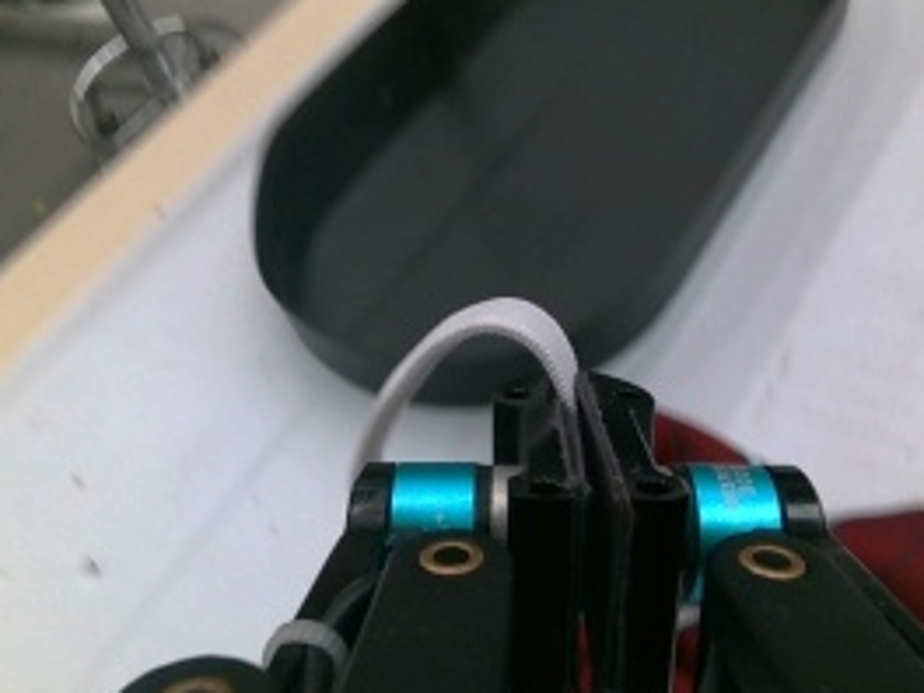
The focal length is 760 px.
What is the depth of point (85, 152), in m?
1.381
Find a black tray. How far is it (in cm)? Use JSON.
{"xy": [516, 152], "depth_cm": 29.6}
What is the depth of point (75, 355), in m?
0.278
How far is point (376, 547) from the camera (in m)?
0.084
